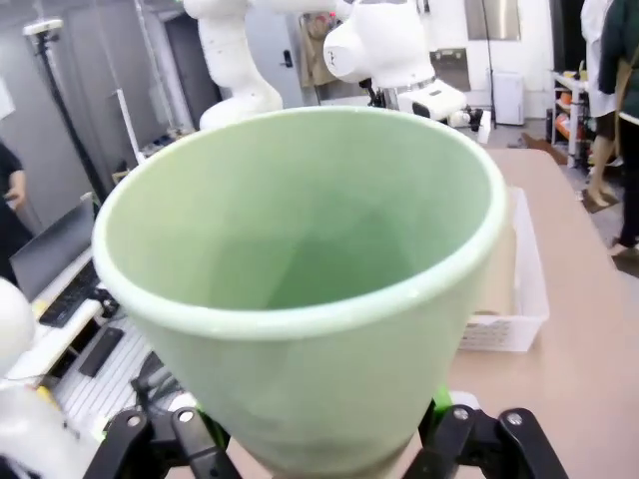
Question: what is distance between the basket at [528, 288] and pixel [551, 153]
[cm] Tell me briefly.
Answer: They're about 306 centimeters apart.

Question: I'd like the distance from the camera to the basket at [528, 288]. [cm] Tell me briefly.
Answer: Depth: 44 centimeters.

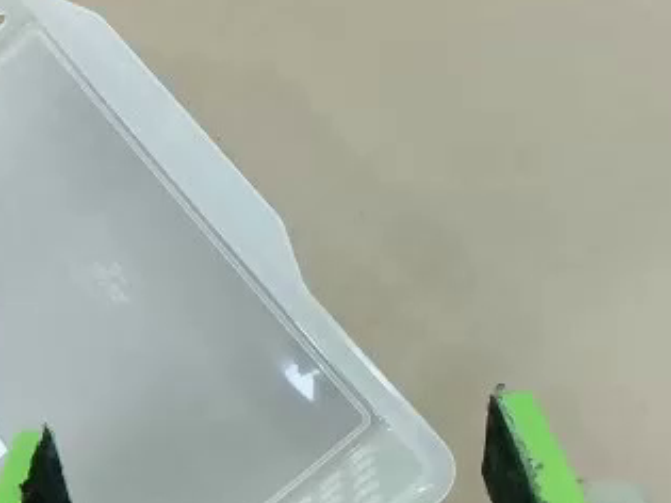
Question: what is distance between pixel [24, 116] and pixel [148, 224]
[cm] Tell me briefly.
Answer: They're about 6 centimeters apart.

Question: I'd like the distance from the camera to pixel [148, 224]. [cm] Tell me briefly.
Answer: Depth: 24 centimeters.

